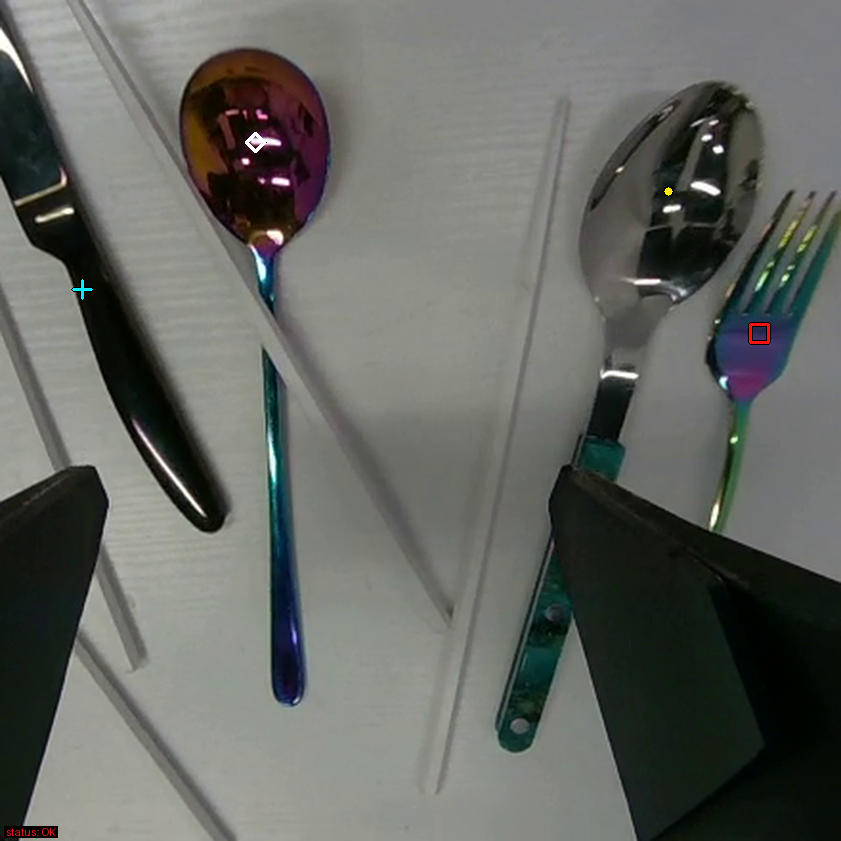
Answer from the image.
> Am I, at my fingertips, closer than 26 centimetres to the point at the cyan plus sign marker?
yes
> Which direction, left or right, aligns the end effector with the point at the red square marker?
Aligning the TCP with the point at the red square marker requires a shift to the right.
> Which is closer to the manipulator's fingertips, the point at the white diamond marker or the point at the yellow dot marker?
Weighing the point at the white diamond marker against the point at the yellow dot marker, the one closer to the hand is the point at the white diamond marker.
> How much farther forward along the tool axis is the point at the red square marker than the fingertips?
For the fingertips to be even with the point at the red square marker, the arm must advance 6.5 centimetres.
